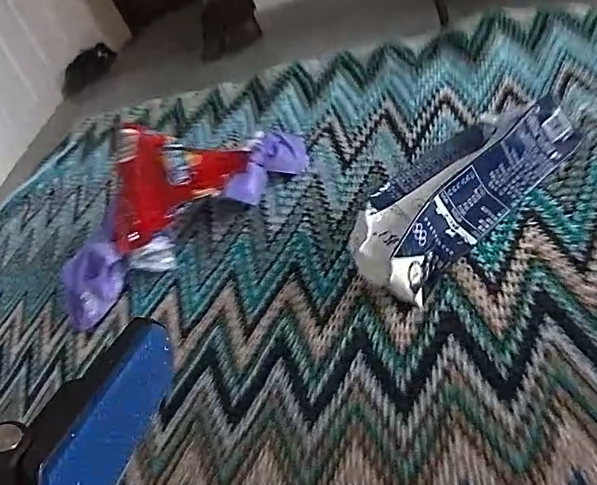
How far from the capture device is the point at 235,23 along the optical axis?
1.750 m

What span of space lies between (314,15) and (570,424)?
5.444 feet

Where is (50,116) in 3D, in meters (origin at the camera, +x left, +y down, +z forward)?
(1.166, -0.530, 2.253)

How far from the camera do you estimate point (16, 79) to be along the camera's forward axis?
2.067 m

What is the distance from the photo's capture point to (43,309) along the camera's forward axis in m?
0.387

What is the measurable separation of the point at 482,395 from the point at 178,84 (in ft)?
5.802

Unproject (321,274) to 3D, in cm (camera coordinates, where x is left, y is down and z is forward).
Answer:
(-1.2, 1.7, 29.3)

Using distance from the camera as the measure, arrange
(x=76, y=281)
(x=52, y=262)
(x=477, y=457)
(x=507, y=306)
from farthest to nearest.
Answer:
(x=52, y=262) > (x=76, y=281) > (x=507, y=306) > (x=477, y=457)

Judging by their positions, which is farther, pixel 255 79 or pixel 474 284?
pixel 255 79

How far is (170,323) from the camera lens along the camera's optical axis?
1.048 feet

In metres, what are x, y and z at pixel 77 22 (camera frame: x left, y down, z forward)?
(1.137, -1.027, 2.343)

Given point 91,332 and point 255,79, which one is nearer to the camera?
point 91,332

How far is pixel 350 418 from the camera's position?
0.230 meters

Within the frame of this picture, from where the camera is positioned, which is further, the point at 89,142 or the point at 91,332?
the point at 89,142

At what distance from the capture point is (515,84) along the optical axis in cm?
32.3

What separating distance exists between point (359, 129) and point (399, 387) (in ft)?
0.635

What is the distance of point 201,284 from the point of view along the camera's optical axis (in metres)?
0.329

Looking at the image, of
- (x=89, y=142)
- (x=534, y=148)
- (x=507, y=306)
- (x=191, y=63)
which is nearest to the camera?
(x=507, y=306)

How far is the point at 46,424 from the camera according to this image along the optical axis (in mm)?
81

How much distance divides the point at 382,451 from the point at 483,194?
13.3 centimetres

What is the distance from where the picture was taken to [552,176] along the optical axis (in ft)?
0.858

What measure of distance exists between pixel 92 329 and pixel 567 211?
0.995 feet

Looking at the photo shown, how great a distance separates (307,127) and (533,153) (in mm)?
181
